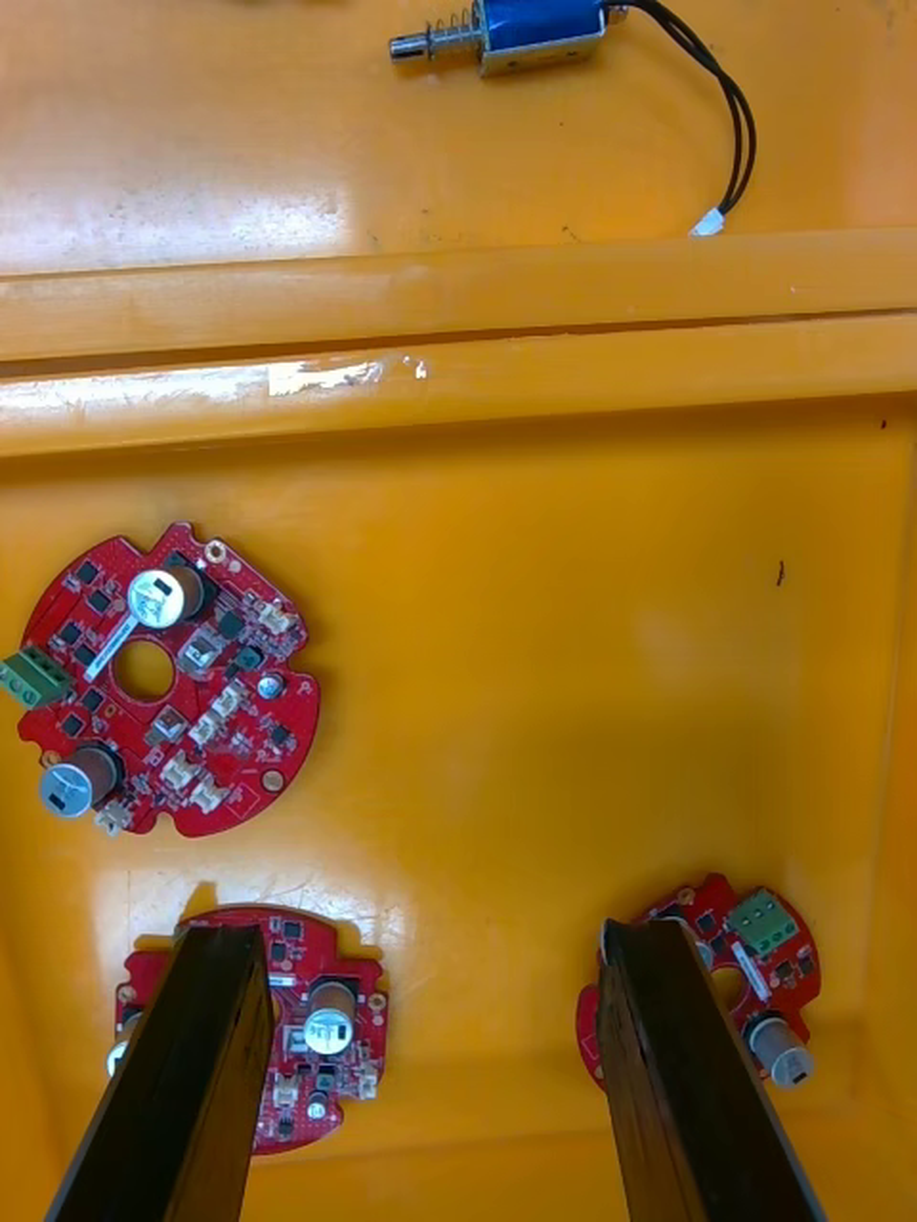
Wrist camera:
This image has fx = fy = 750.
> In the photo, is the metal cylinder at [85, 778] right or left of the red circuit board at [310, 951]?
left
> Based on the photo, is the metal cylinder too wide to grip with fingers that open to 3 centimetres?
no
